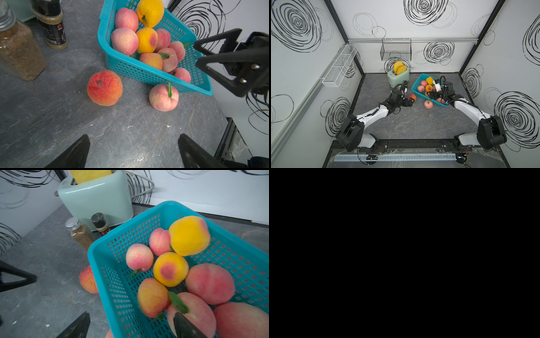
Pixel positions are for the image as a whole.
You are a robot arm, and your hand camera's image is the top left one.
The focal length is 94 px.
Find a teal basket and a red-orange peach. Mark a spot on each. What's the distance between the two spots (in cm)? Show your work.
Teal basket: pixel (100, 36), depth ≈ 15.4 cm
Red-orange peach: pixel (104, 87), depth ≈ 17.2 cm
Offset across the image ≈ 8.0 cm
Depth offset = 17.2 - 15.4 = 1.8 cm
Distance = sqrt(offset across the image^2 + depth offset^2) = sqrt(8.0^2 + 1.8^2) = 8.2 cm
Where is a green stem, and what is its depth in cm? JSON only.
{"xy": [170, 91], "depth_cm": 24.8}
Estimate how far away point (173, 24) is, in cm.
35.7
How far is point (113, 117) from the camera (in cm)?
22.4
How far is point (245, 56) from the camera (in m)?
0.12
